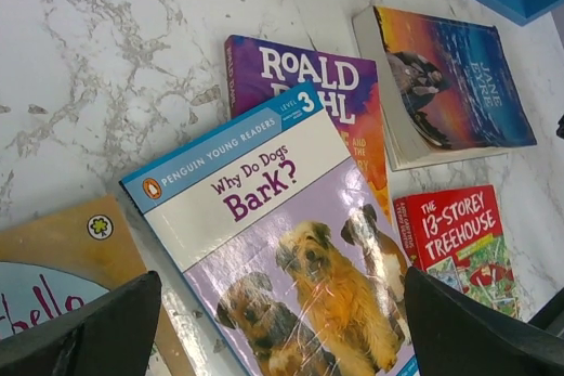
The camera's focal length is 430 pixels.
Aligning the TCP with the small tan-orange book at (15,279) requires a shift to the left.
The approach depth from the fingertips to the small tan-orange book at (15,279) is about 32 millimetres.
